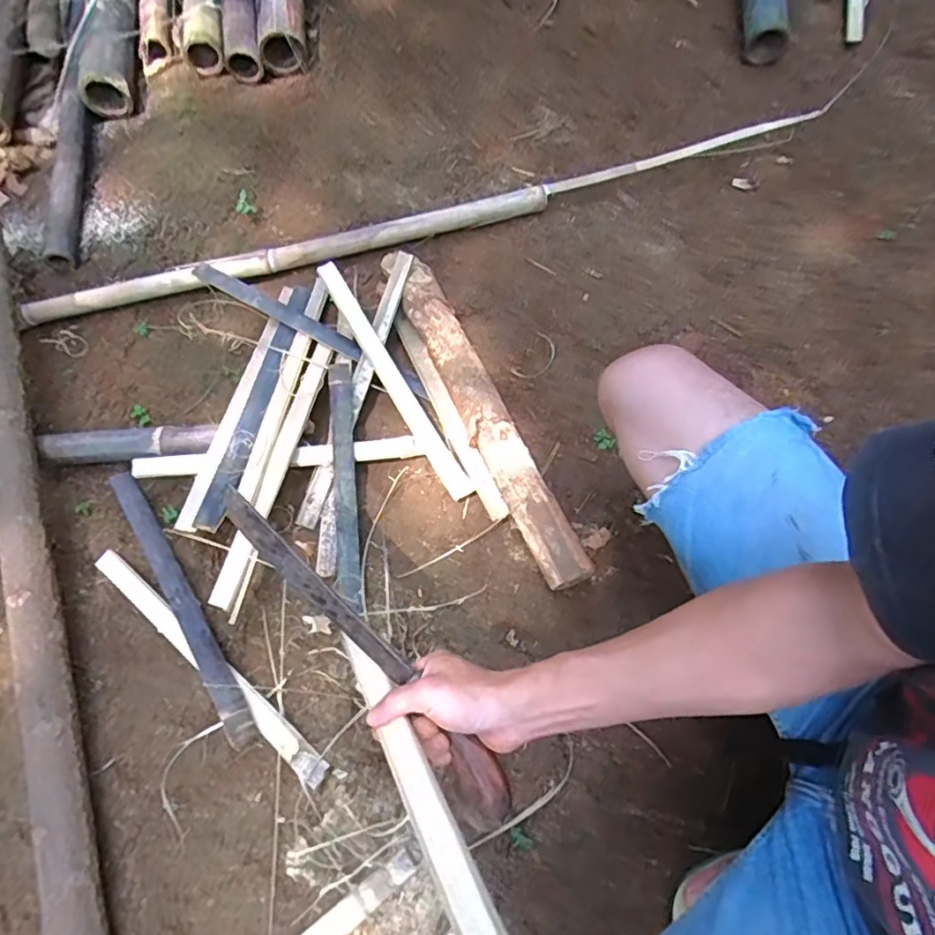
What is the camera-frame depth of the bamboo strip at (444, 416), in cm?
86.7
